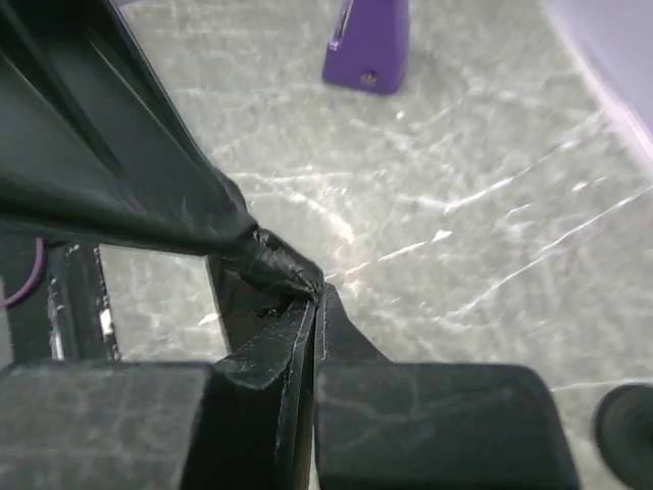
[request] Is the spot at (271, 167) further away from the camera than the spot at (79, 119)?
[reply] yes
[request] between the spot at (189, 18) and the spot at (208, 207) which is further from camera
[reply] the spot at (189, 18)
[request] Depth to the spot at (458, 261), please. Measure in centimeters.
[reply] 49.5 centimetres
